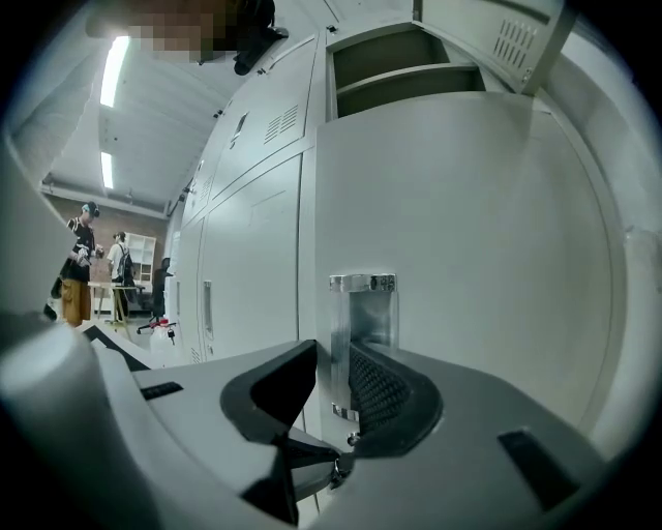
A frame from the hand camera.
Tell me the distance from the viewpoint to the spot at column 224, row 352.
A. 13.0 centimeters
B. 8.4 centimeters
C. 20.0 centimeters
C.
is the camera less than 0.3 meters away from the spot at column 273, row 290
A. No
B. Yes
B.
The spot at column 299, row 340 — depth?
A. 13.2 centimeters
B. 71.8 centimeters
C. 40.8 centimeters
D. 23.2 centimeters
A.
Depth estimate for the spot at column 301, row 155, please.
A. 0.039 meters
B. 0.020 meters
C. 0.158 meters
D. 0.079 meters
C.
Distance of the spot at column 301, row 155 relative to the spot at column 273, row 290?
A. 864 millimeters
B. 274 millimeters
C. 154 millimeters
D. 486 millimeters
C.
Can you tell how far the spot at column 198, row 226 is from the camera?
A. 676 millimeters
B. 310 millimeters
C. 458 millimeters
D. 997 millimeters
B.
